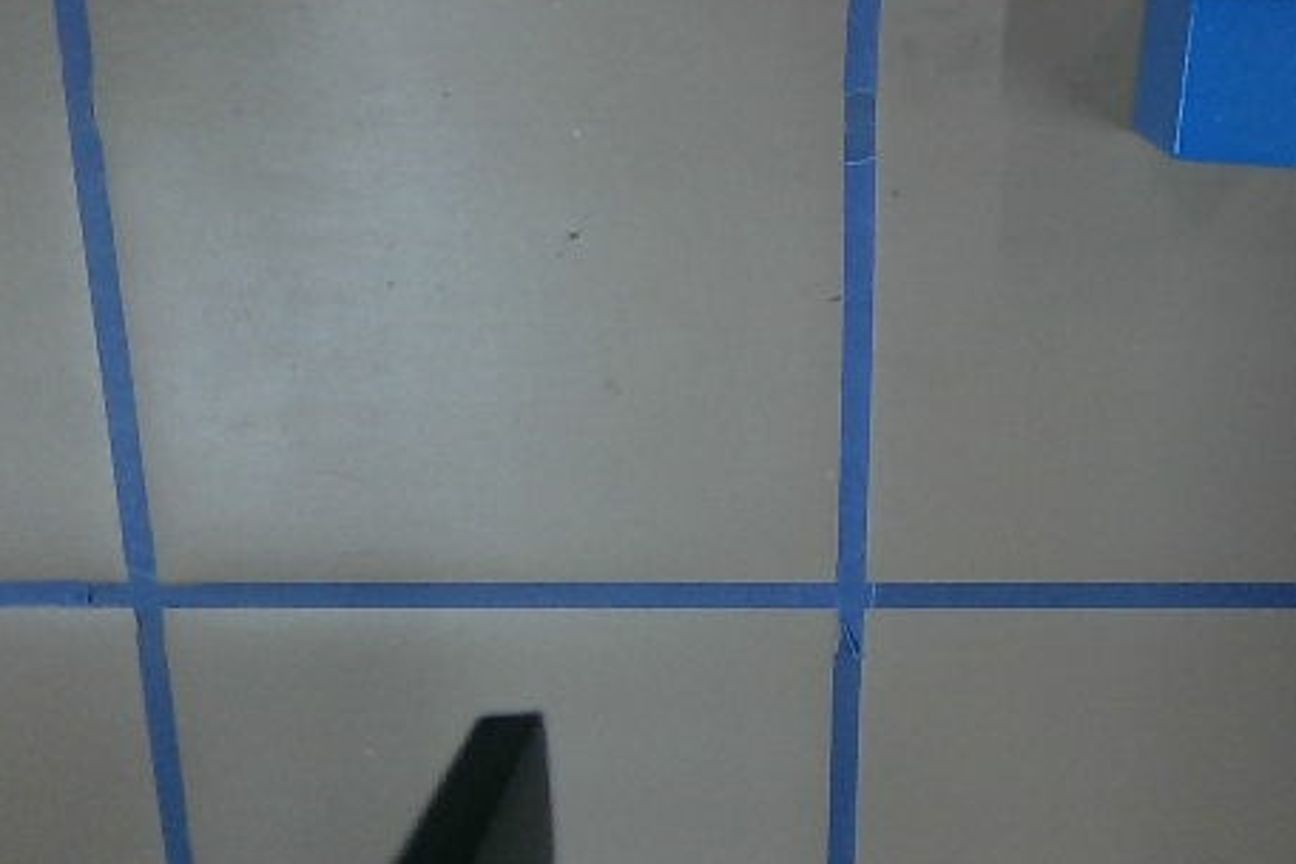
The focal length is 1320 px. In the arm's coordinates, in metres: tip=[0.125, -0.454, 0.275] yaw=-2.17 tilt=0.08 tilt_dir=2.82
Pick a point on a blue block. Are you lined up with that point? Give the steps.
Blue block: pixel (1246, 75)
Where the gripper would land: (863, 277)
Gap right in the picture ≈ 0.109 m
Gap up in the picture ≈ 0.066 m
Picture right, in the arm's axes = (cos(yaw), sin(yaw)) = (cos(-2.17), sin(-2.17)) = (-0.564, -0.826)
Picture up, in the arm's axes = (-sin(yaw), cos(yaw)) = (0.826, -0.564)
Move = gap right · picture right + gap up · picture up = 0.109 · (-0.564, -0.826) + 0.066 · (0.826, -0.564) = (-0.007, -0.127) m
Target = tip + move = (0.125, -0.454) + (-0.007, -0.127) = (0.118, -0.581) m
Length of the move = √((-0.007)² + (-0.127)²) = 0.127 m
Lined up (within 0.02 m)? 0.127 ≥ 0.02, so no
